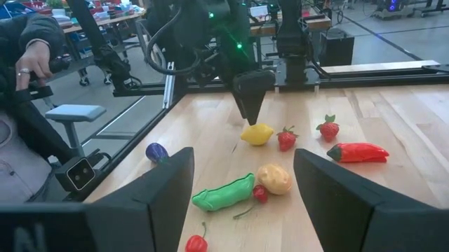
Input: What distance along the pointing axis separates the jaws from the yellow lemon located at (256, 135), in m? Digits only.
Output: 0.299
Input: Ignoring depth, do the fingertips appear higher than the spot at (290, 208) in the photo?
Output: Yes.
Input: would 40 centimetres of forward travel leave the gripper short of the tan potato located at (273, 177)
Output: No.
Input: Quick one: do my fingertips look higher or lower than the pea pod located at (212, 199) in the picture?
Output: Higher.
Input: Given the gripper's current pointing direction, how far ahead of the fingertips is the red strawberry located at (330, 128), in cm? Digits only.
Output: 29.5
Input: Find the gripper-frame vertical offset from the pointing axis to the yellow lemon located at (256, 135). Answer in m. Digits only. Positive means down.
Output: 0.114
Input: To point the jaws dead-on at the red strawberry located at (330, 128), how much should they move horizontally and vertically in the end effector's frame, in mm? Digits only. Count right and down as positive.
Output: [186, 99]
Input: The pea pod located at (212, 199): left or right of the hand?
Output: left
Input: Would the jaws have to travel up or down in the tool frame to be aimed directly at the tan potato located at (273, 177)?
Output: down
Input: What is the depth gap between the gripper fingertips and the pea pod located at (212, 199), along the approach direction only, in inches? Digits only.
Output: 6.3
